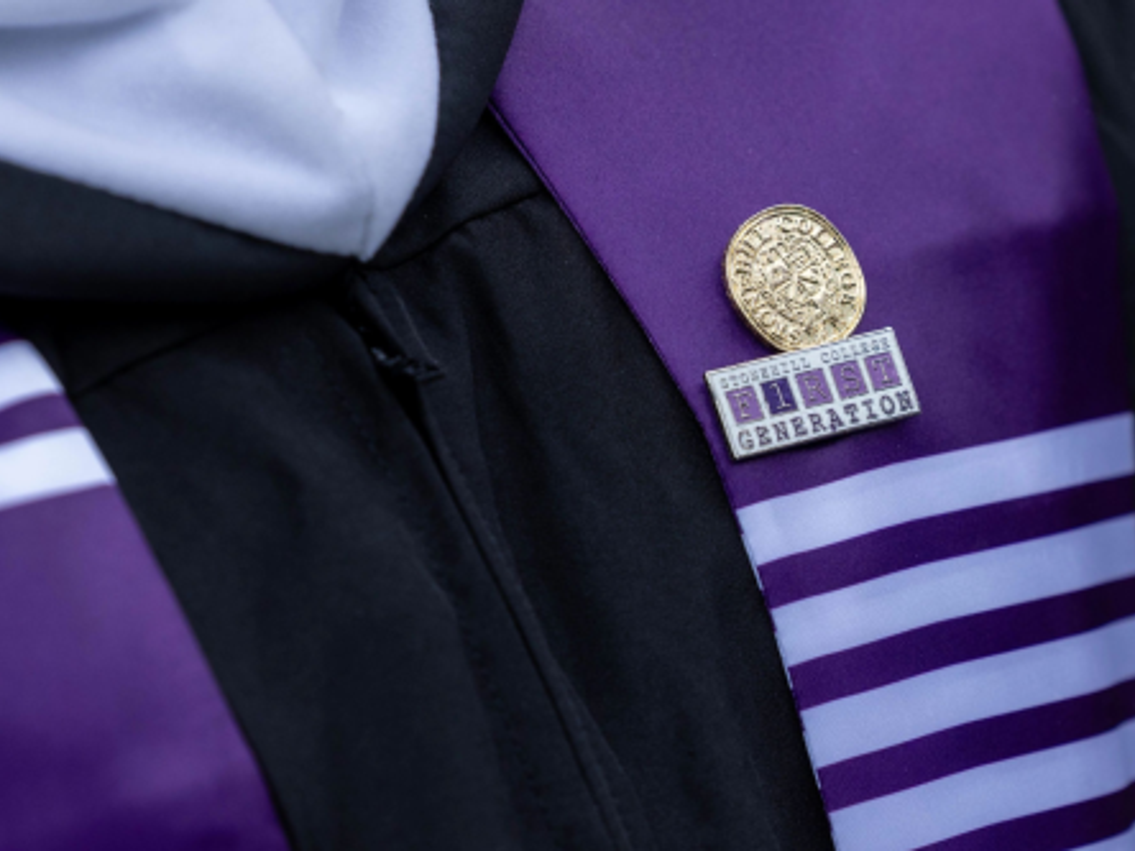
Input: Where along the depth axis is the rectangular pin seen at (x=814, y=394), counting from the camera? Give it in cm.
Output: 37.5 cm or so.
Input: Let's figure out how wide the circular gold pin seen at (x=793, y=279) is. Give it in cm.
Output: 3.4 cm
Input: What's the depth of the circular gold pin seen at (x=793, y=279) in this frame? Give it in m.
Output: Maybe 0.380 m.
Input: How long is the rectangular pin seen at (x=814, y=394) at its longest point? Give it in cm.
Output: Estimated 4.2 cm.
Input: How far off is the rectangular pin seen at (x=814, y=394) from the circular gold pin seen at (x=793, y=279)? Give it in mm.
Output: Looks like 27 mm.
